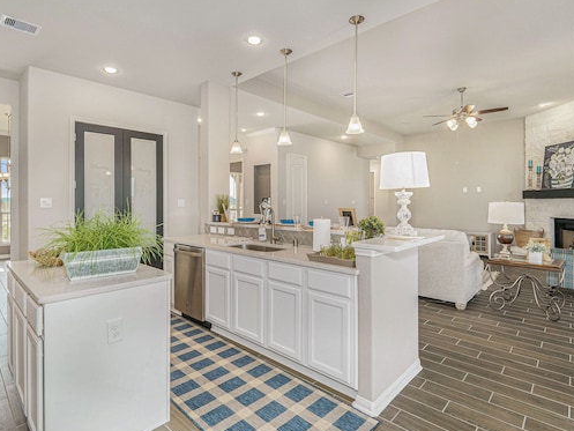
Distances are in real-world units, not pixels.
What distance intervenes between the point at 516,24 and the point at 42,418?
475 cm

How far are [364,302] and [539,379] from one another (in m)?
1.55

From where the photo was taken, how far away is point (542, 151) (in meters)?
6.61

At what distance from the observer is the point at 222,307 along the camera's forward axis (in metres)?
3.06

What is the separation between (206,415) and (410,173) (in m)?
2.08

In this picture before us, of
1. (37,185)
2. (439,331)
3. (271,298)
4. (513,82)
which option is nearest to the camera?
(271,298)

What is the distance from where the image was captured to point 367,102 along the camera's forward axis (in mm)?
5787

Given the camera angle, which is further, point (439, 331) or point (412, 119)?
point (412, 119)

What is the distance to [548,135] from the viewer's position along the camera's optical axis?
6.47 metres

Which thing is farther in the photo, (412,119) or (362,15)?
(412,119)

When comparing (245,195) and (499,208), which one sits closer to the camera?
(499,208)

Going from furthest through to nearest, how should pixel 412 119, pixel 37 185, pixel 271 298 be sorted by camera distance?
pixel 412 119, pixel 37 185, pixel 271 298

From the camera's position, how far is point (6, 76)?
399 cm

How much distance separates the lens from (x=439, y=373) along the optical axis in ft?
8.22

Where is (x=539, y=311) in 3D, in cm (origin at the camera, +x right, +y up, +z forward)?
(295, -111, 387)

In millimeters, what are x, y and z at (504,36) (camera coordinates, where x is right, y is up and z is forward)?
(2316, 1913, 3427)

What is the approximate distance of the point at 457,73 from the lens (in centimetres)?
443

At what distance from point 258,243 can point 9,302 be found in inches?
80.8

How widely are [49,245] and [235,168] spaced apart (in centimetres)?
650

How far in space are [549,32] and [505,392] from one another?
354 centimetres

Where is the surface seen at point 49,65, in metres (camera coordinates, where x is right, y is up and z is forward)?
(-2.77, 1.75, 3.70)

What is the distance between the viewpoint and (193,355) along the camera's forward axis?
277cm

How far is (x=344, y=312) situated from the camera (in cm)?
212
